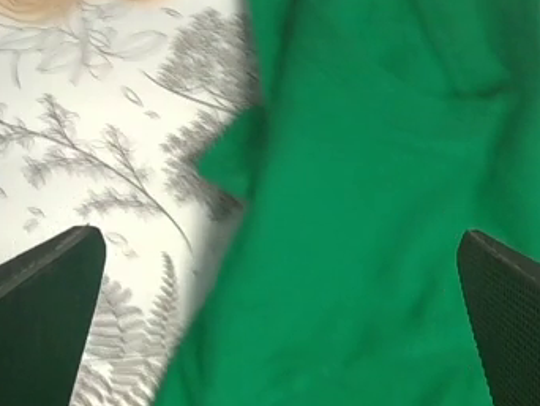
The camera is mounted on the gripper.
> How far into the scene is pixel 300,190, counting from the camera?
It's about 272 millimeters away.
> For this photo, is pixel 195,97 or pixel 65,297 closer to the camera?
Pixel 65,297 sits closer.
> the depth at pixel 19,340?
That's 108 millimeters.
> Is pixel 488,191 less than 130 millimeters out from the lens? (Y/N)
N.
